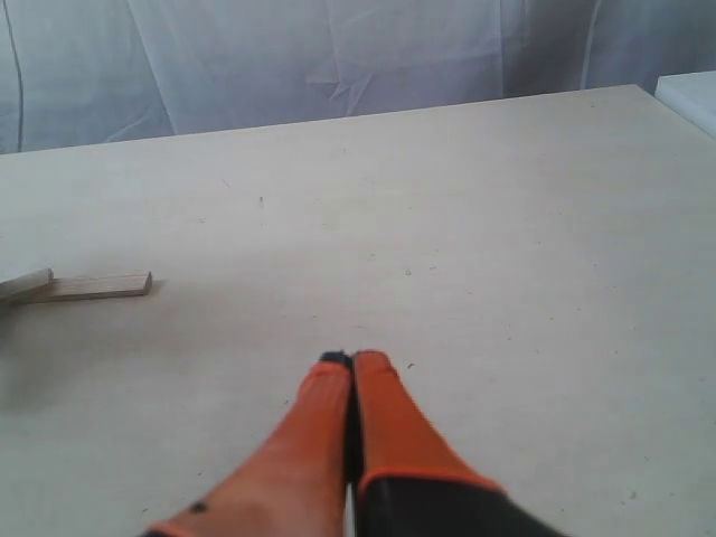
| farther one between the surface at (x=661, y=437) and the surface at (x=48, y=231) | The surface at (x=48, y=231) |
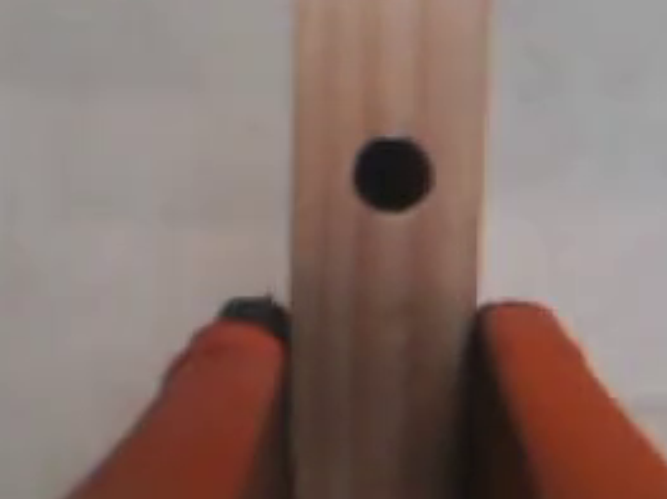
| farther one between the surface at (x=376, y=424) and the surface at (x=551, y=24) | The surface at (x=551, y=24) |
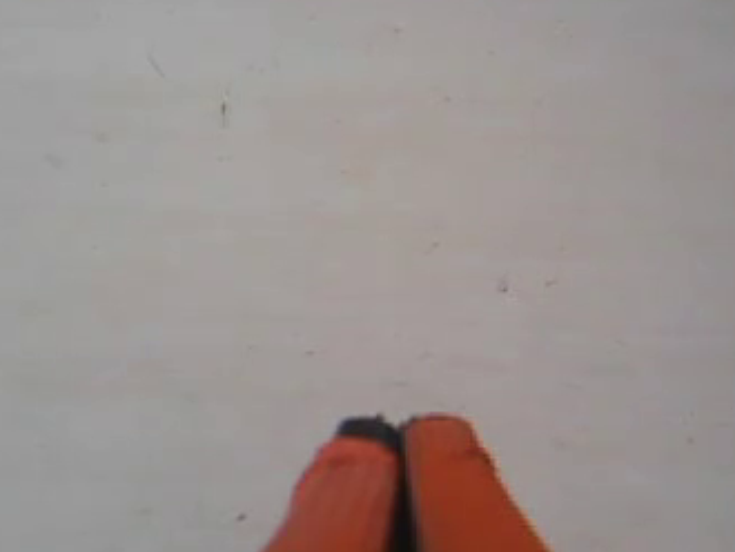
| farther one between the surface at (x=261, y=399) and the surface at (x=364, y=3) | The surface at (x=364, y=3) |
